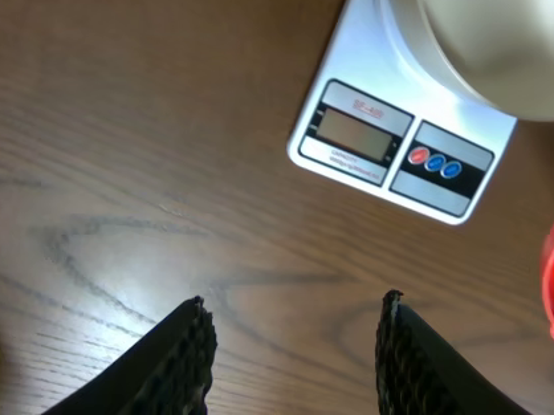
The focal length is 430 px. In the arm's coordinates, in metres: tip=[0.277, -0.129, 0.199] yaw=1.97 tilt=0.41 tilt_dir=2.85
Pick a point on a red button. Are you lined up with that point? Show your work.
Red button: at (418, 155)
Where the gripper would land: (216, 183)
Gap right in the image ≈ 0.139 m
Gap up in the image ≈ 0.018 m
Image right, in the arm's axes = (cos(yaw), sin(yaw)) = (cos(1.97), sin(1.97)) = (-0.389, 0.921)
Image up, in the arm's axes = (-sin(yaw), cos(yaw)) = (-0.921, -0.389)
Move = gap right × image right + gap up × image up = 0.139 × (-0.389, 0.921) + 0.018 × (-0.921, -0.389) = (-0.071, 0.121) m
Target = tip + move = (0.277, -0.129) + (-0.071, 0.121) = (0.206, -0.008) m
Length of the move = √((-0.071)² + 0.121²) = 0.140 m
Lined up (within 0.02 m)? 0.140 ≥ 0.02, so no
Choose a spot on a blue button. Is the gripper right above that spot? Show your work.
Blue button: at (452, 169)
Where the gripper would land: (216, 183)
Gap right in the image ≈ 0.168 m
Gap up in the image ≈ 0.009 m
Image right, in the arm's axes = (cos(yaw), sin(yaw)) = (cos(1.97), sin(1.97)) = (-0.389, 0.921)
Image up, in the arm's axes = (-sin(yaw), cos(yaw)) = (-0.921, -0.389)
Move = gap right × image right + gap up × image up = 0.168 × (-0.389, 0.921) + 0.009 × (-0.921, -0.389) = (-0.074, 0.151) m
Target = tip + move = (0.277, -0.129) + (-0.074, 0.151) = (0.203, 0.022) m
Length of the move = √((-0.074)² + 0.151²) = 0.168 m
Lined up (within 0.02 m)? 0.168 ≥ 0.02, so no
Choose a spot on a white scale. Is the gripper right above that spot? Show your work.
White scale: at (391, 135)
Where the gripper would land: (216, 183)
Gap right in the image ≈ 0.118 m
Gap up in the image ≈ 0.033 m
Image right, in the arm's axes = (cos(yaw), sin(yaw)) = (cos(1.97), sin(1.97)) = (-0.389, 0.921)
Image up, in the arm's axes = (-sin(yaw), cos(yaw)) = (-0.921, -0.389)
Move = gap right × image right + gap up × image up = 0.118 × (-0.389, 0.921) + 0.033 × (-0.921, -0.389) = (-0.076, 0.096) m
Target = tip + move = (0.277, -0.129) + (-0.076, 0.096) = (0.201, -0.033) m
Length of the move = √((-0.076)² + 0.096²) = 0.122 m
Lined up (within 0.02 m)? 0.122 ≥ 0.02, so no
